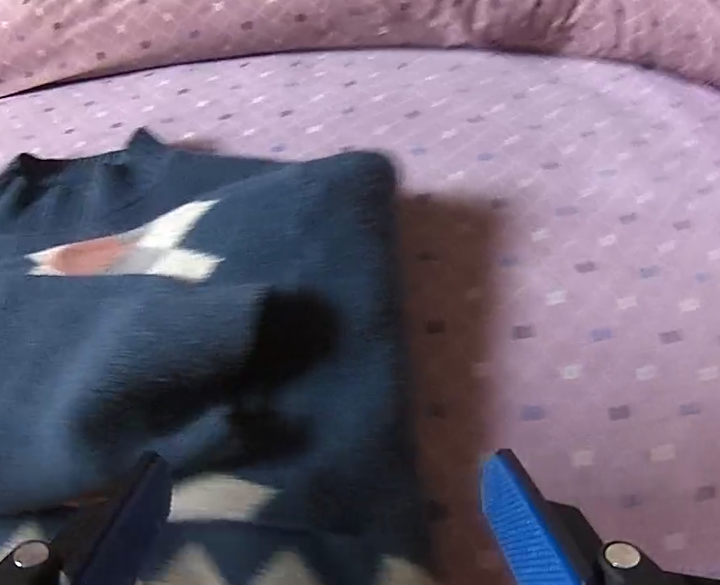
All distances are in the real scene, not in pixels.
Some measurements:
Query: How far from pixel <473, 130> is pixel <416, 344>?
Result: 207 mm
Query: camera to pixel <416, 344> distance pls
Result: 269 mm
Query: Between pixel <459, 190> and pixel <335, 38>, what's the distance?
Result: 239 mm
Query: depth of pixel <459, 190>
Result: 339 mm
Query: In this picture, how far from the camera is pixel <697, 243>?
Result: 319 mm
Query: Estimate how far pixel <58, 505> lies from pixel <543, 182> in the physical scene.
Result: 371 mm
